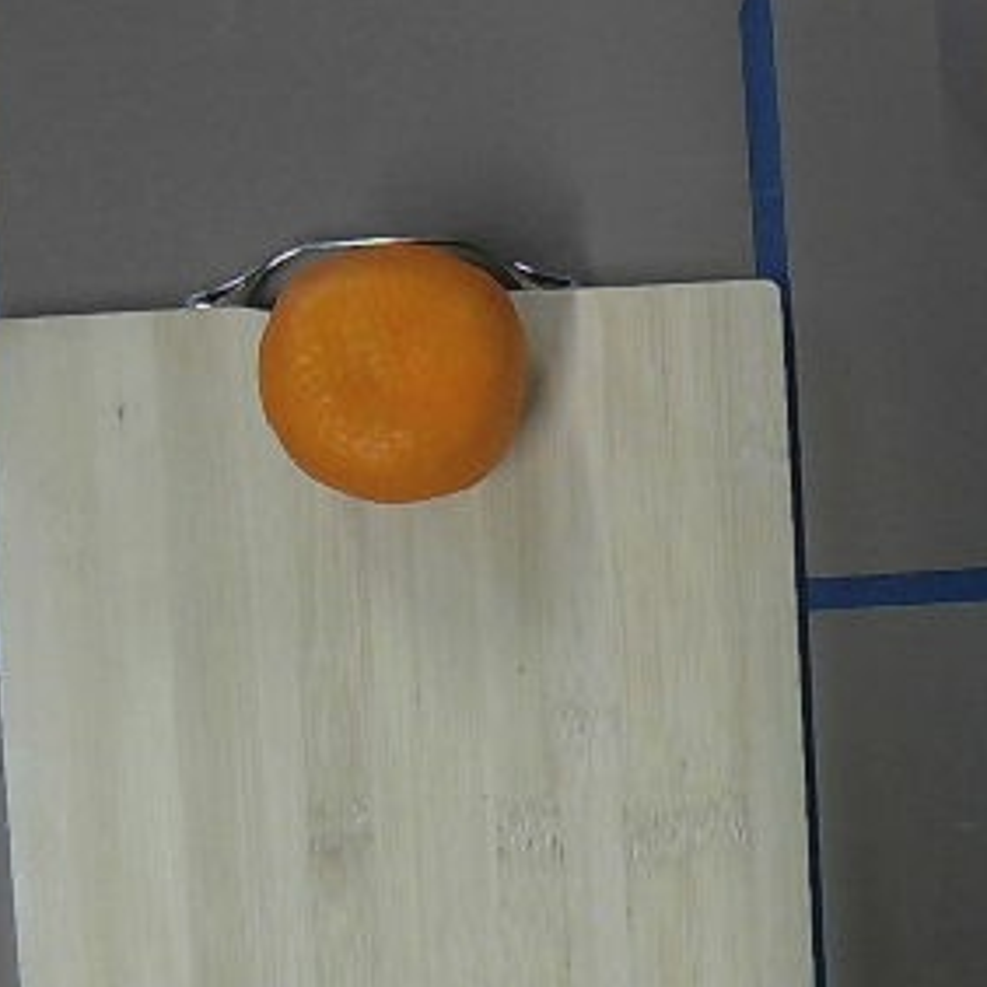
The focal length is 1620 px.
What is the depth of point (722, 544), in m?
0.485
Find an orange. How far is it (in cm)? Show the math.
Position in the image: (390, 369)
Opposite edges: (260, 374), (526, 374)
Size in pixels = 526 − 260 = 266 px
Real size ≈ 7.1 cm
Distance = focal length × real size / size in pixels = 1620 × 7.1 / 266 = 43.2 cm
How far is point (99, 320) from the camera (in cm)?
48.6
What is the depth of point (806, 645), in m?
0.497
